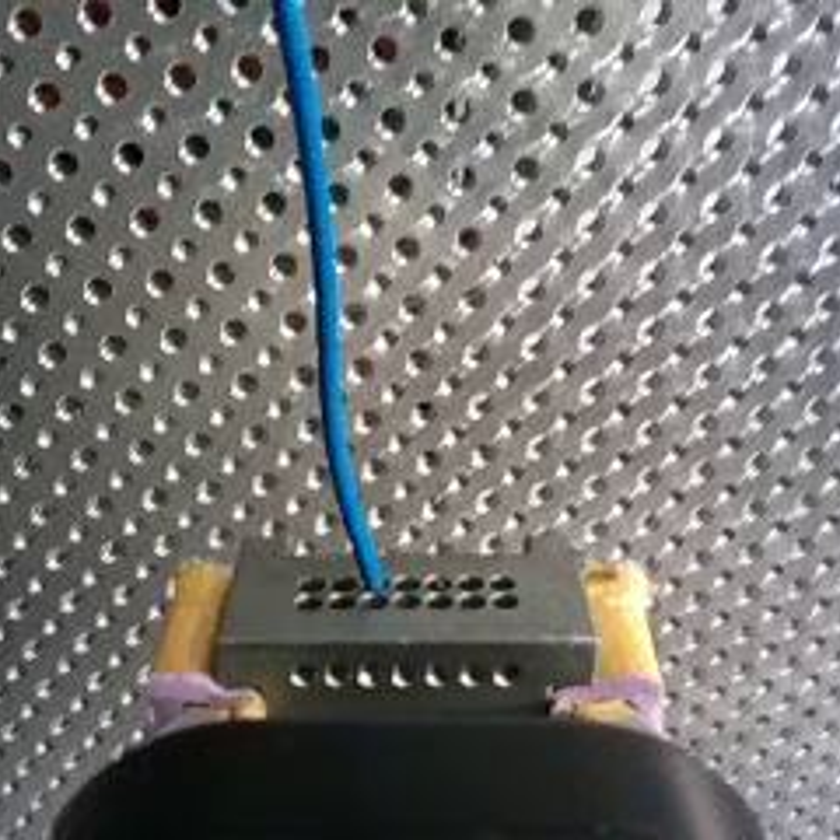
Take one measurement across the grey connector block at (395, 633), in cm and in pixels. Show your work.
True size: about 4.0 cm
Endpoints: (218, 635), (592, 631)
Apparent size = sqrt((592 - 218)^2 + (635 - 631)^2) = 374 px
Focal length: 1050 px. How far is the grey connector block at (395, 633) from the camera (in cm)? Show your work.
Distance from the camera = focal length * true size / apparent size = 1050 * 4.0 / 374 = 11.2 cm
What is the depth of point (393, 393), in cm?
36.9
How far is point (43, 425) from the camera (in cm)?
36.2
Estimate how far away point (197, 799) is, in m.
0.08
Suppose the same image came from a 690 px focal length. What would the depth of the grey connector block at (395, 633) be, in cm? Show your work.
Distance from the camera = focal length * true size / apparent size = 690 * 4.0 / 374 = 7.4 cm
